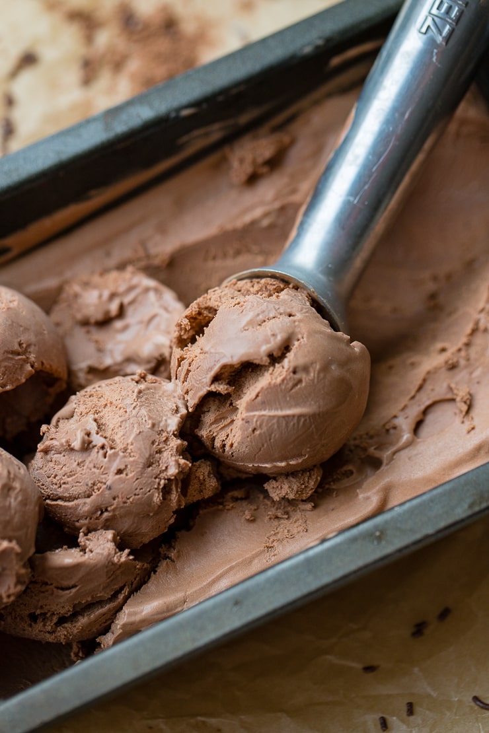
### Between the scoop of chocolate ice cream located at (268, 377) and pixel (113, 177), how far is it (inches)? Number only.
3.9

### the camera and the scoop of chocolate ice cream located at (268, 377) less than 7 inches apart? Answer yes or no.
no

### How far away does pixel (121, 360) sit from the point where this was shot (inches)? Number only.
12.4

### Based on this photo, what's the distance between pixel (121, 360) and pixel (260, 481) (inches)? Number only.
2.3

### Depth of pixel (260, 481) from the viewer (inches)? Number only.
11.6

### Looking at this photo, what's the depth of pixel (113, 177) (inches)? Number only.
12.8

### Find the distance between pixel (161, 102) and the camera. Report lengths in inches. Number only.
12.5

